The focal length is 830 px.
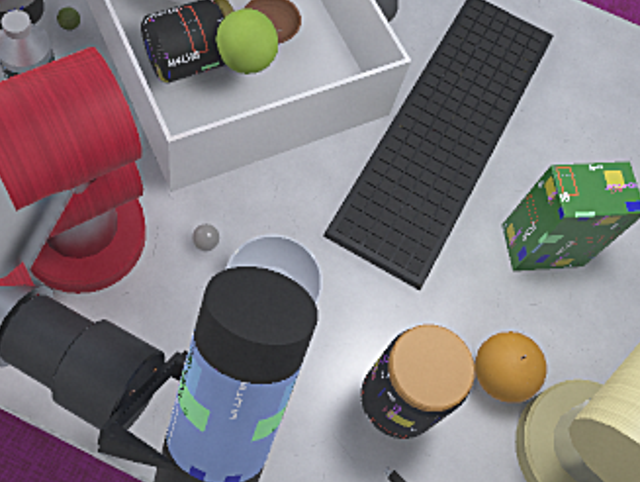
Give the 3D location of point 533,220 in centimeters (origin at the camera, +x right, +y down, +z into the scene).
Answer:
(24.0, -2.4, 93.6)

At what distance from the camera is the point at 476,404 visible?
93.2 centimetres

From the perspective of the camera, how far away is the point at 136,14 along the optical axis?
42.11 inches

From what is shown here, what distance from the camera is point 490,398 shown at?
937 mm

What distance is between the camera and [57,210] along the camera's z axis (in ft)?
2.362

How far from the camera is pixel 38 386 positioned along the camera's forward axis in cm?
87.2

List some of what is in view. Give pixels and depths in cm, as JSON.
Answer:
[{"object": "bottle", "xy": [229, 404], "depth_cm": 62.2}, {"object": "keyboard", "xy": [439, 142], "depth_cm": 104.4}]

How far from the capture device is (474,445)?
2.999ft

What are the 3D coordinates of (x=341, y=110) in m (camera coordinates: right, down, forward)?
(0.026, -0.157, 0.991)

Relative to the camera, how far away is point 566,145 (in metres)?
1.086

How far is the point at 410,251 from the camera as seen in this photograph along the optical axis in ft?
3.200
